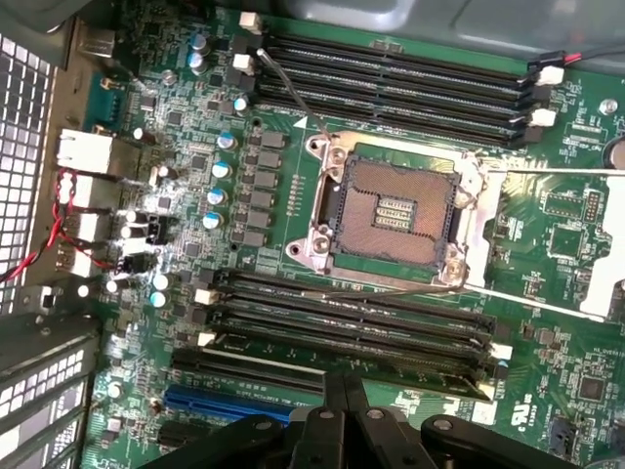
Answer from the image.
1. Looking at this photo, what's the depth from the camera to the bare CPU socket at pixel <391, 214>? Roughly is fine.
Approximately 0.20 metres.
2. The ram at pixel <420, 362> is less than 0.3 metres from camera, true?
Yes.
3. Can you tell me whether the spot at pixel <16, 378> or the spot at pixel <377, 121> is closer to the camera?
The spot at pixel <16, 378>, I think.
